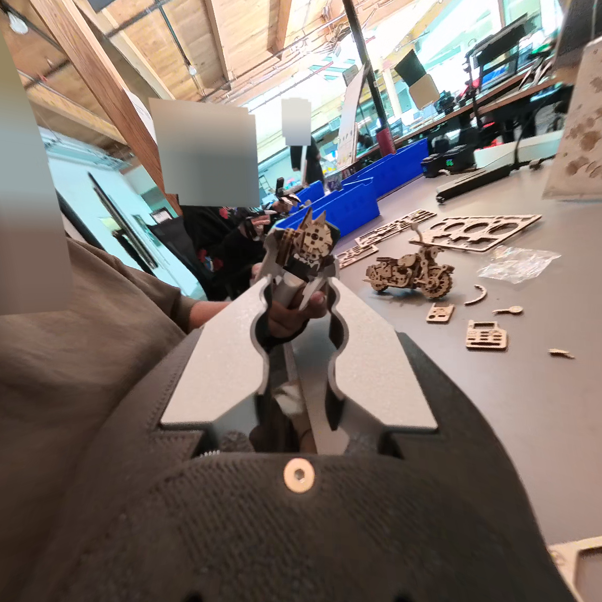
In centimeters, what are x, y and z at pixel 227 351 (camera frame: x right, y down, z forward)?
(-2.4, 1.7, 8.4)

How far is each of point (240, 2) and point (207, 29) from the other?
1.966 feet

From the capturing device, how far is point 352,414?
69mm

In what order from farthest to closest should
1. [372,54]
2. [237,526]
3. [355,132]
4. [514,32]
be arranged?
[372,54]
[514,32]
[355,132]
[237,526]

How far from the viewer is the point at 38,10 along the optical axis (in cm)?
142.3

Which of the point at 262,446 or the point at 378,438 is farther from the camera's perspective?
the point at 262,446

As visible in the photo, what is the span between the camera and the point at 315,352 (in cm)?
32.8

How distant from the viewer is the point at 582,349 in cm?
17.9

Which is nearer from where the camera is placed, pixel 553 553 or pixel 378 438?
pixel 378 438

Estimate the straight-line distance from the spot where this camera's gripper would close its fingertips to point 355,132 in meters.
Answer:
1.332

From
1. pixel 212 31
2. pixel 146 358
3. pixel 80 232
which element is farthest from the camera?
pixel 212 31

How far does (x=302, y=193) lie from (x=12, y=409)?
1502 millimetres

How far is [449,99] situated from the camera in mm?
2239

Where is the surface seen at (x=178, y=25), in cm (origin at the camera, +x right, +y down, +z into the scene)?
(-167.6, -376.6, 345.7)

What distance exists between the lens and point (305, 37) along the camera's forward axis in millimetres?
4657

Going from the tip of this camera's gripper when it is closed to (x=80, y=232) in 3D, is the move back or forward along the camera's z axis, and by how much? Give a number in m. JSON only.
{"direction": "forward", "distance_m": 0.517}

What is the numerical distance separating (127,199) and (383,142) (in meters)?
5.255

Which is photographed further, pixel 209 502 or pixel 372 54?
pixel 372 54

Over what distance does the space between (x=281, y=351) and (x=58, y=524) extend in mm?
265

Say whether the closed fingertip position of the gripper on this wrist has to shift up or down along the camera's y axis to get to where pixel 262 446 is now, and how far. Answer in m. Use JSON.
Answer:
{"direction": "down", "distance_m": 0.146}

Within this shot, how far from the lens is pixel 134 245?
849 mm

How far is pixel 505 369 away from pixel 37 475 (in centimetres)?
30.9

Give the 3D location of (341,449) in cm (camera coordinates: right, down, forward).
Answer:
(3.3, 11.9, 20.3)

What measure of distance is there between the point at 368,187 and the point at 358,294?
1.378 ft

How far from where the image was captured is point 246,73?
196.39 inches

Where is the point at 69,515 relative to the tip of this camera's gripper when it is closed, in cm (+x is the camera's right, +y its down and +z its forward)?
(-4.4, 5.5, -10.5)

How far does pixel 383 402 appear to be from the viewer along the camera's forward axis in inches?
2.68
